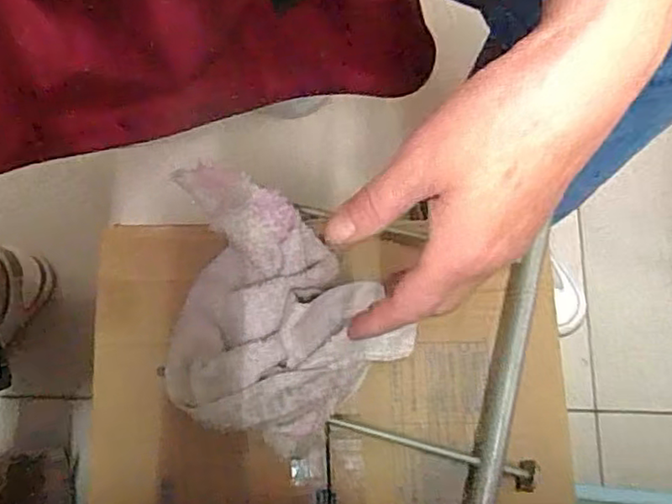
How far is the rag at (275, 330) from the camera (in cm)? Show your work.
Edge pixels: (181, 170), (395, 362)
Actual span ≈ 18.8 cm
Span in pixels = √((395 − 181)² + (362 − 170)²) = 288 px
Focal length ≈ 620 px
Depth = focal length × actual span / span in pixels = 620 × 18.8 / 288 = 40.5 cm
